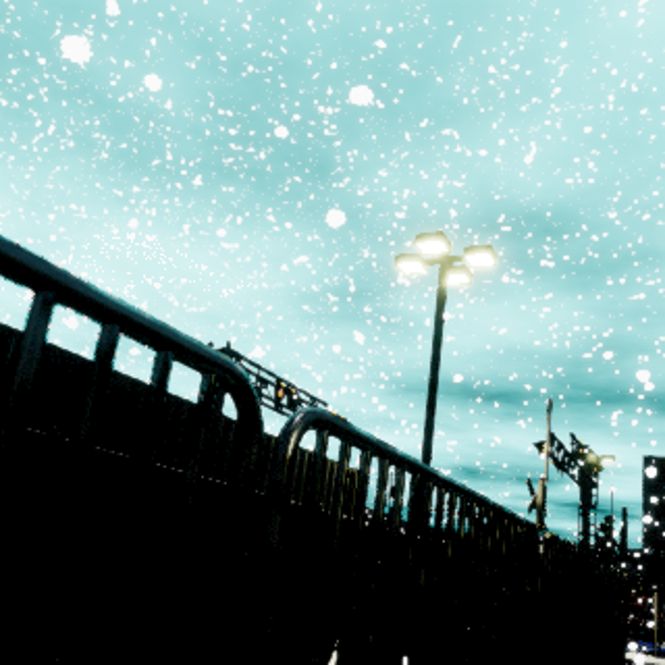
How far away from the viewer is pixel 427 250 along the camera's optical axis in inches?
638

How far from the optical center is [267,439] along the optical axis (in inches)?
431

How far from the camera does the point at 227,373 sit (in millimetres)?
946

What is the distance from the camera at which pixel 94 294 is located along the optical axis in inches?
29.2

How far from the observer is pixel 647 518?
12419mm

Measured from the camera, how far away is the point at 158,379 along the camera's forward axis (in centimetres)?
84

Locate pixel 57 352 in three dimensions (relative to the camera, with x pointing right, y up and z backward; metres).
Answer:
(-3.13, -0.26, -7.44)

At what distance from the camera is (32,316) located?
2.25 feet

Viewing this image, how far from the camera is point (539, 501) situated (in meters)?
17.5

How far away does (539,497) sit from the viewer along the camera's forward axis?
1751 centimetres
